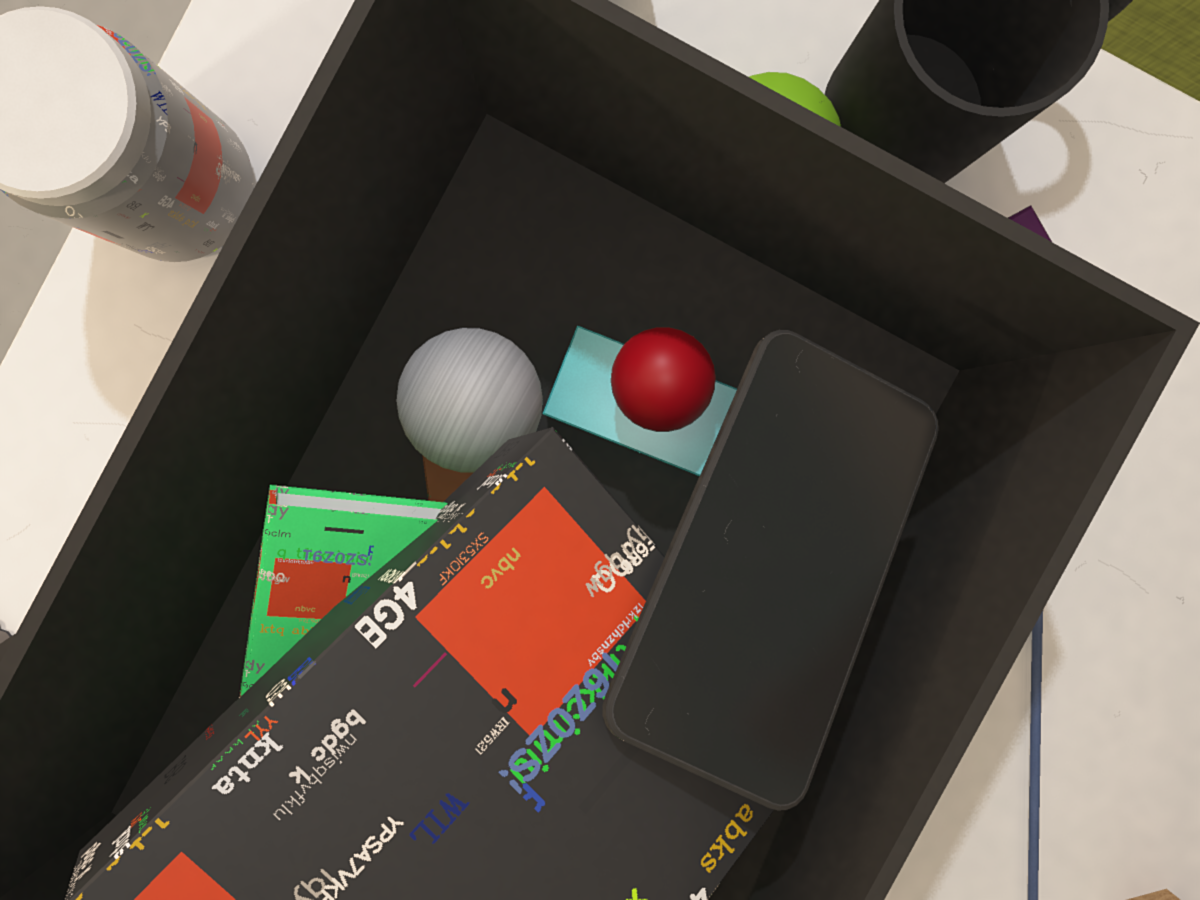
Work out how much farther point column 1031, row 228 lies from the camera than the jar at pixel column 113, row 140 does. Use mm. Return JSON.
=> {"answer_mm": 81}
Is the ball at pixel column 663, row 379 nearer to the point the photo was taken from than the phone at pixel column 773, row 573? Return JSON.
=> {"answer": false}
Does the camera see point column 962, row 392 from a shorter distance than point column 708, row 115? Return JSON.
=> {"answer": false}
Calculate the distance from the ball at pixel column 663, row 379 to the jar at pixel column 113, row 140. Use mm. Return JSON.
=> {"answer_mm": 213}
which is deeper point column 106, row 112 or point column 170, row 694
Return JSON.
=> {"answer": "point column 170, row 694"}
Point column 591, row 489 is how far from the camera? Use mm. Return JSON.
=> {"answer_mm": 300}
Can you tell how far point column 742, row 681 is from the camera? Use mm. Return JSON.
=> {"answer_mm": 299}
